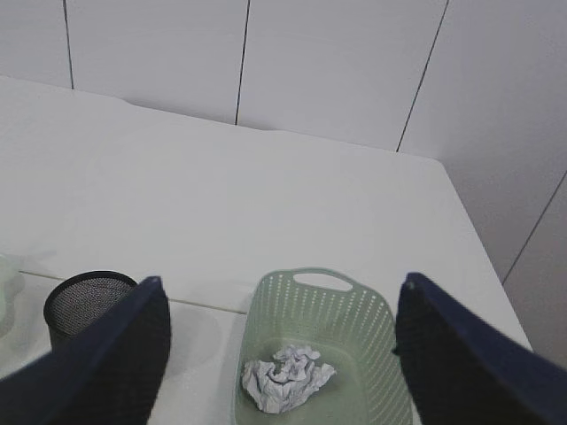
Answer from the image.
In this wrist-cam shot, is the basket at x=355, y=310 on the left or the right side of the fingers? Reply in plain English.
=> From the hand's current position, the basket at x=355, y=310 is to the right.
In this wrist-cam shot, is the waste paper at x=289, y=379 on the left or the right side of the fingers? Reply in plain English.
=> From the hand's current position, the waste paper at x=289, y=379 is to the right.
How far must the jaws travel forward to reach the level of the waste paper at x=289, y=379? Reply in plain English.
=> For the fingertips to be even with the waste paper at x=289, y=379, the arm must advance 218 millimetres.
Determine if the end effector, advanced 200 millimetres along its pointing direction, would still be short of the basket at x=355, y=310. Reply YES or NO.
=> YES
